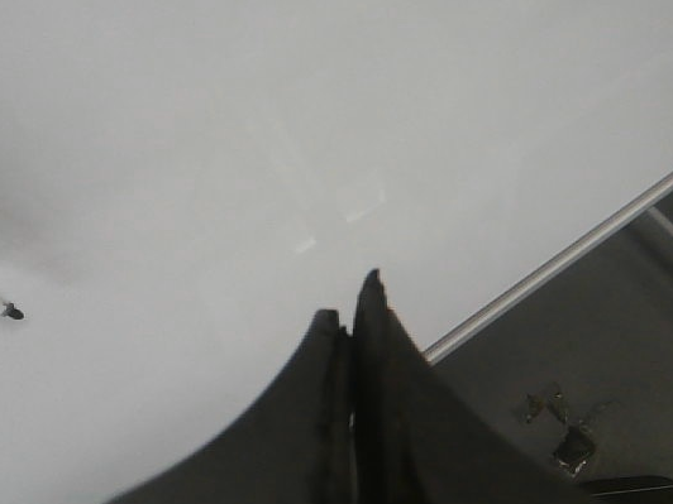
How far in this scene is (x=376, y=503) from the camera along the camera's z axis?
0.09 metres

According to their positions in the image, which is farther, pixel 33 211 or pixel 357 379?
pixel 33 211

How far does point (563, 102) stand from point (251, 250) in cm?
23.4

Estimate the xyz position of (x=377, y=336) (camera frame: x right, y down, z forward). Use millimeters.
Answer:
(7, 14, 105)

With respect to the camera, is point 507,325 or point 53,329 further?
point 507,325

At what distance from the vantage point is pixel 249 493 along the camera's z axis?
6.4 centimetres

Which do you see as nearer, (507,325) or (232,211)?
(232,211)

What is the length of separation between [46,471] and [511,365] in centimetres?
92.6

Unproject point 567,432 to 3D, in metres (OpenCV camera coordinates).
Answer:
(0.405, 0.316, 1.103)

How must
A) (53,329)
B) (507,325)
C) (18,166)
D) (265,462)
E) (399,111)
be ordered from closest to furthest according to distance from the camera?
(265,462) → (18,166) → (53,329) → (399,111) → (507,325)

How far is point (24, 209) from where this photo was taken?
29.6 centimetres

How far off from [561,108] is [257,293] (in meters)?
0.24

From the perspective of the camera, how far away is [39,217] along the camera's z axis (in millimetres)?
301

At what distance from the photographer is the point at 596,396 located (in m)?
1.13

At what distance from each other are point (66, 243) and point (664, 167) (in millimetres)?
446

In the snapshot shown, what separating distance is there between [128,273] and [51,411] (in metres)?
0.09

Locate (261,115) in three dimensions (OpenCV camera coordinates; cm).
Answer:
(-4.0, -7.2, 32.5)

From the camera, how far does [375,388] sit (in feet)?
0.32

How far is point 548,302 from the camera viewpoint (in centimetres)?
118.9

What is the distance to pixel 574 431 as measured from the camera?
43.35 inches

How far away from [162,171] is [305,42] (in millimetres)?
99

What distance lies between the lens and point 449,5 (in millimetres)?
343

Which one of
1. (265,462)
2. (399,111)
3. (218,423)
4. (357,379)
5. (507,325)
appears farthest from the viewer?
(507,325)
